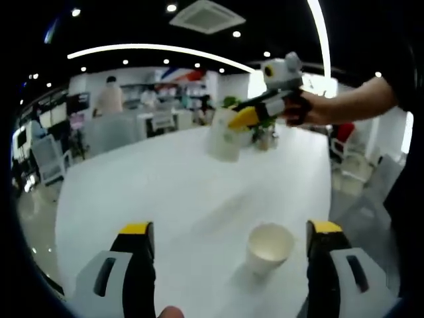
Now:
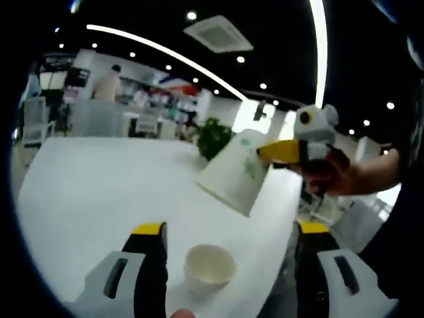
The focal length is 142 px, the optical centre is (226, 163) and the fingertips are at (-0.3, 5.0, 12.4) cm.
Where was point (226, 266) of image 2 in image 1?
[286, 241]
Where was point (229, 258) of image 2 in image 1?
[287, 233]
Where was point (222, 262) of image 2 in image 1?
[281, 238]
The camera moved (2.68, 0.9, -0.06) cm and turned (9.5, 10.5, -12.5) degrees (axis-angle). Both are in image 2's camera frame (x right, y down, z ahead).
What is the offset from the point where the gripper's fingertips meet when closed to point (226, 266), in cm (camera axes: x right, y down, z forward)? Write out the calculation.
Match in image 1: (286, 241)
Lens distortion: too large to triangulate
Depth ≈ 16.8 cm
Right of the camera ≈ 0.0 cm
Down from the camera ≈ 15.3 cm
From the fingertips = (right, down, depth) − fingertips = (0.0, 15.3, 16.8) − (-0.3, 5.0, 12.4) = (0.3, 10.3, 4.4) cm
Between the fingers? no
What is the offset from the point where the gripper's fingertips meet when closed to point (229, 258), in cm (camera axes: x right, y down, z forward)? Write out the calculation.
Match in image 1: (287, 233)
Lens distortion: too large to triangulate
Depth ≈ 18.4 cm
Right of the camera ≈ 0.4 cm
Down from the camera ≈ 14.9 cm
From the fingertips = (right, down, depth) − fingertips = (0.4, 14.9, 18.4) − (-0.3, 5.0, 12.4) = (0.7, 9.9, 6.0) cm
Between the fingers? no
